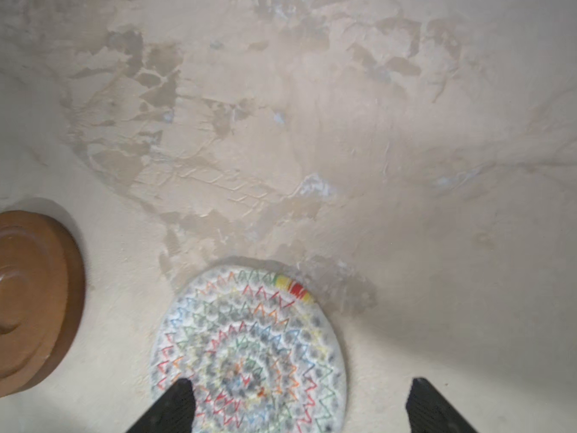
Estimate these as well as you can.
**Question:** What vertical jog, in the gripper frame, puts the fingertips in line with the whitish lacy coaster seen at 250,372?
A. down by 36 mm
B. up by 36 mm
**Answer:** A.

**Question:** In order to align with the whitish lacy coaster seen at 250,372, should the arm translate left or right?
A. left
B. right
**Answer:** A.

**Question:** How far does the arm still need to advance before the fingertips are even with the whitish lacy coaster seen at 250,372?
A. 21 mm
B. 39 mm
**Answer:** B.

